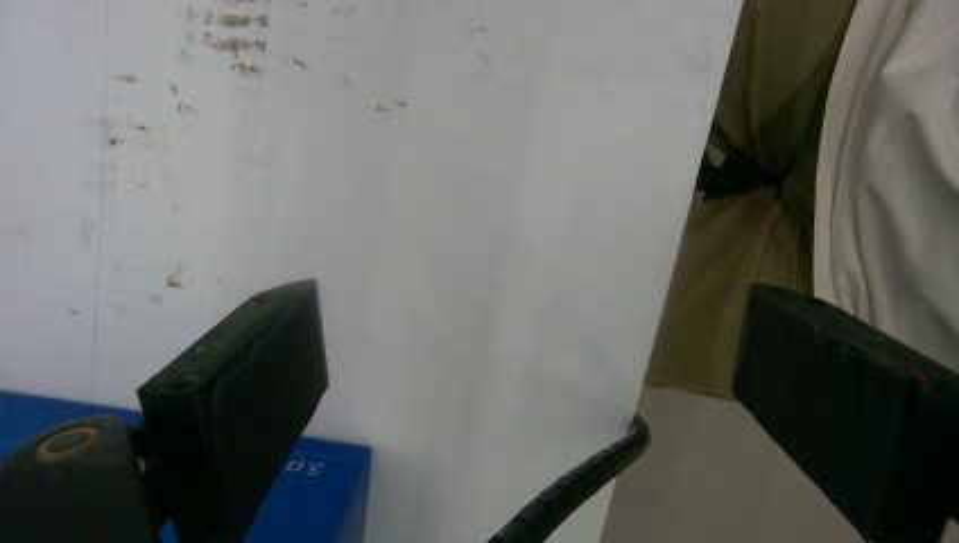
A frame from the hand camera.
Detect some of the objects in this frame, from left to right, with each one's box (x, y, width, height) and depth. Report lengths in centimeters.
1. blue box: [0, 391, 371, 152], 23.3 cm
2. beige cloth: [647, 0, 208, 398], 36.0 cm
3. olive green cloth: [647, 188, 165, 210], 38.2 cm
4. olive green cloth: [708, 0, 147, 231], 37.2 cm
5. beige cloth: [814, 0, 145, 371], 32.0 cm

